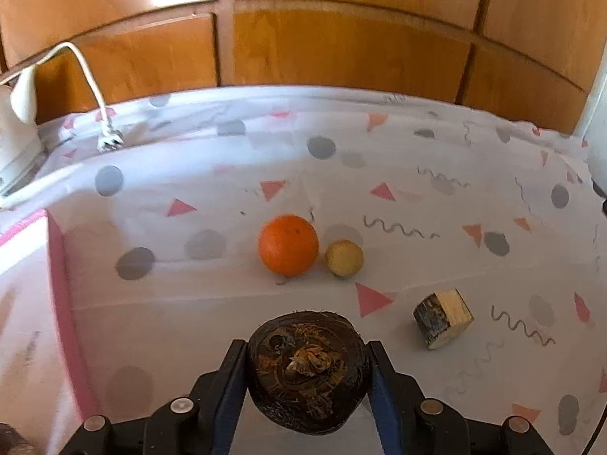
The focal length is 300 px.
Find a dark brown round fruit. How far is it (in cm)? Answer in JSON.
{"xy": [308, 366], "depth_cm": 9.4}
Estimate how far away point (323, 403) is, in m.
0.091
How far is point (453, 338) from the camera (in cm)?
17.2
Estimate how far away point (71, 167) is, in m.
0.232
